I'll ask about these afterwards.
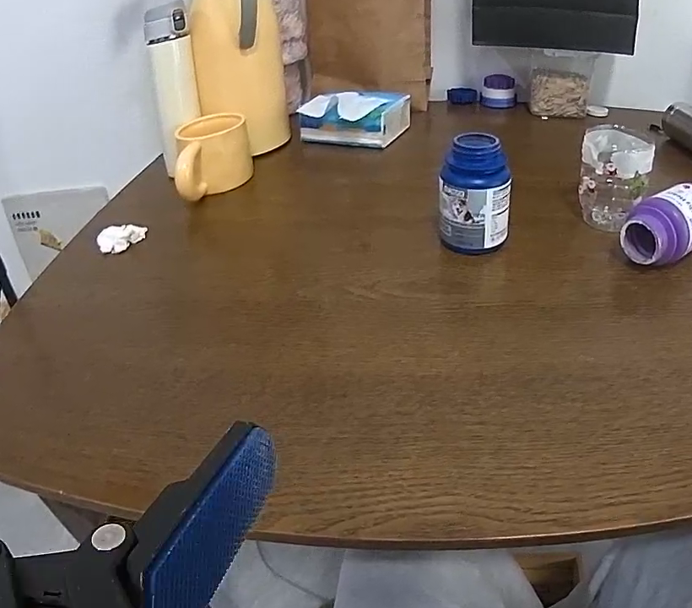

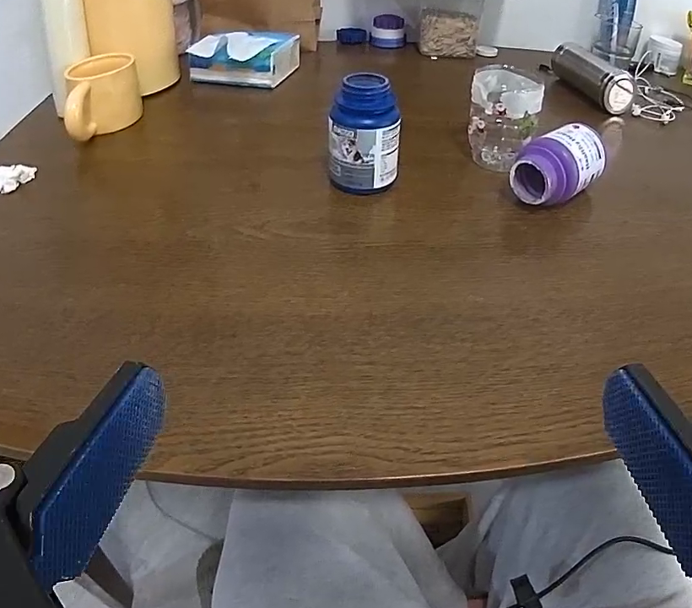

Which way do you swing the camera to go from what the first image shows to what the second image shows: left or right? right
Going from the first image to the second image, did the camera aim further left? no
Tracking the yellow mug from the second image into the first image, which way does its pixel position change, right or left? right
